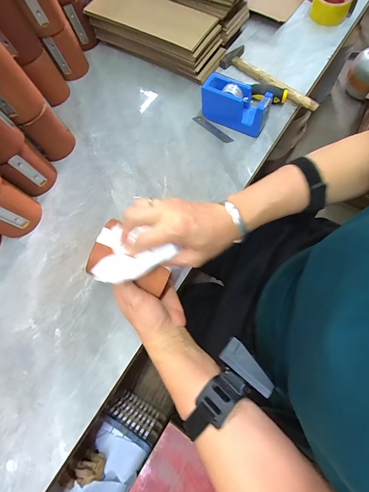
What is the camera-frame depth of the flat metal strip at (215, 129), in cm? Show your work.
Edge pixels: (195, 116), (230, 142)
Actual size across the view ≈ 9.3 cm
Size in the image = √((230 - 195)² + (142 - 116)²) = 44 px
Focal length ≈ 250 px
Distance = focal length × actual size / size in the image = 250 × 9.3 / 44 = 52.8 cm
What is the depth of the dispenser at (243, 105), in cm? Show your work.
Edge pixels: (201, 90), (268, 116)
Actual size across the view ≈ 14.4 cm
Size in the image = √((268 - 201)² + (116 - 90)²) = 72 px
Distance = focal length × actual size / size in the image = 250 × 14.4 / 72 = 50.0 cm
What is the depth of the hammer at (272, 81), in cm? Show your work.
Edge pixels: (223, 56), (318, 104)
Actual size across the view ≈ 23.9 cm
Size in the image = √((318 - 223)² + (104 - 56)²) = 106 px
Distance = focal length × actual size / size in the image = 250 × 23.9 / 106 = 56.4 cm
